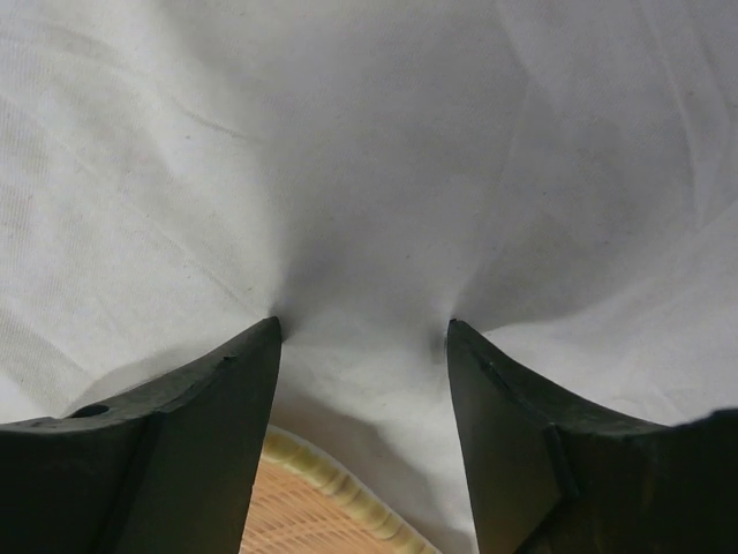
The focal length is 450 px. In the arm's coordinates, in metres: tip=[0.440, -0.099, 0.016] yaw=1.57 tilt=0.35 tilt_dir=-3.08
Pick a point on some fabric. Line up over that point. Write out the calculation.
Fabric: pixel (362, 172)
Where the gripper would land: (362, 330)
Error right in the image: about 0.001 m
Error up in the image: about 0.053 m
Image right, in the arm's axes = (cos(yaw), sin(yaw)) = (cos(1.57), sin(1.57)) = (0.001, 1.000)
Image up, in the arm's axes = (-sin(yaw), cos(yaw)) = (-1.000, 0.001)
Move = error right * image right + error up * image up = 0.001 * (0.001, 1.000) + 0.053 * (-1.000, 0.001) = (-0.053, 0.001) m
Goal = tip + move = (0.440, -0.099) + (-0.053, 0.001) = (0.387, -0.098) m
Distance to move = sqrt((-0.053)^2 + 0.001^2) = 0.053 m
Lined up before moving (within 0.02 m)? 0.053 >= 0.02, so no
